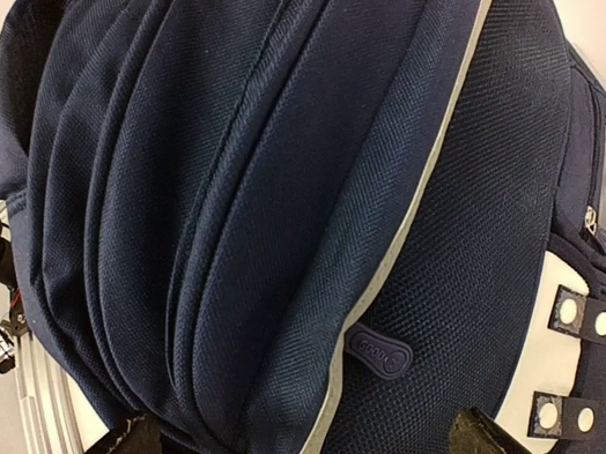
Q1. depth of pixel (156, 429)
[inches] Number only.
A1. 3.4

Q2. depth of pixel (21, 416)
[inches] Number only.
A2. 15.5

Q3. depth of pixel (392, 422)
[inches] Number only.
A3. 3.9

